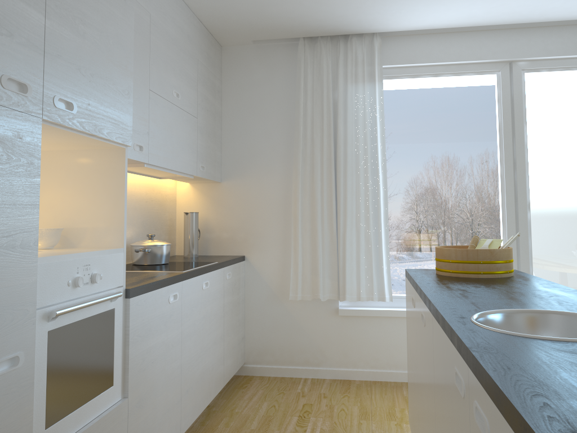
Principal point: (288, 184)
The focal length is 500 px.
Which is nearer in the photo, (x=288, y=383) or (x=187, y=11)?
(x=187, y=11)

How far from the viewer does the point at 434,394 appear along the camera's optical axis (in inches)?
66.0

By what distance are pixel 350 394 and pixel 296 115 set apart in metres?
2.13

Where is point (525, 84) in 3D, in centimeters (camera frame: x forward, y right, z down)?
(391, 186, -78)

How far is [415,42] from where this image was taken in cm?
397

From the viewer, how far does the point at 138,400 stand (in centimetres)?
216

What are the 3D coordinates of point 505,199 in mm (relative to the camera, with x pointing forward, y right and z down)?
(3838, 1672, 114)

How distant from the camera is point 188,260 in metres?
3.62

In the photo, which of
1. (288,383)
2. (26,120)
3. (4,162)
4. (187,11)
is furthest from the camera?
(288,383)

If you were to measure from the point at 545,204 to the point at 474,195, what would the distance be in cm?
52

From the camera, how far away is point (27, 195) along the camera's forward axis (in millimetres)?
1469

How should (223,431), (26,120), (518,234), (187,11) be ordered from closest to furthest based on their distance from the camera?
(26,120) < (518,234) < (223,431) < (187,11)

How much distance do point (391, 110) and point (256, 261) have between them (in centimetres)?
165

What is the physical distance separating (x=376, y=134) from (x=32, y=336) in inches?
116

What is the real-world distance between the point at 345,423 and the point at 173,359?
3.91 ft

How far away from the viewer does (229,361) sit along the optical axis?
3563mm

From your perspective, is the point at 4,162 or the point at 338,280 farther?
the point at 338,280

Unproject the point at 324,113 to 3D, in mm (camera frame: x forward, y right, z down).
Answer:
(3969, 289, -572)

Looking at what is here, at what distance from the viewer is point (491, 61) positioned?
3912 millimetres

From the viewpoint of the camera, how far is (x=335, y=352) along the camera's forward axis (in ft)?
12.8

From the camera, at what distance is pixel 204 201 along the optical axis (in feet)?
13.6

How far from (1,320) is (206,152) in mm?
2490

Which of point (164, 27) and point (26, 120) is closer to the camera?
point (26, 120)
